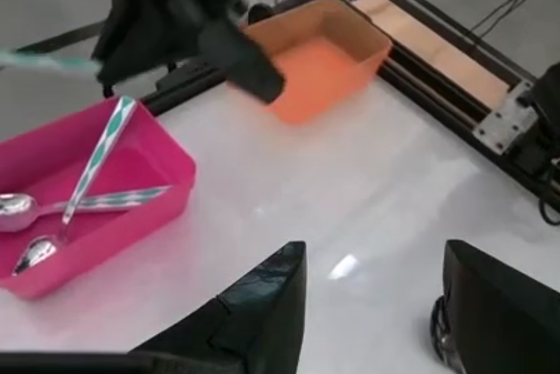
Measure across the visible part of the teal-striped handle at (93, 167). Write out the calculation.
True size ≈ 14.3 cm
Opposite edges: (62, 232), (129, 97)
Size in the image = sqrt((129 - 62)^2 + (232 - 97)^2) = 151 px
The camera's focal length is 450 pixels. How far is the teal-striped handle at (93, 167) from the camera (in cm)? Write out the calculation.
Distance = focal length * true size / size in the image = 450 * 14.3 / 151 = 42.6 cm
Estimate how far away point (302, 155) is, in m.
0.548
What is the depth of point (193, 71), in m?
0.565
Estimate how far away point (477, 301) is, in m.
0.084
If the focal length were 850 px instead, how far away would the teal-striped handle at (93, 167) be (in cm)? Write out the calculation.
Distance = focal length * true size / size in the image = 850 * 14.3 / 151 = 80.5 cm
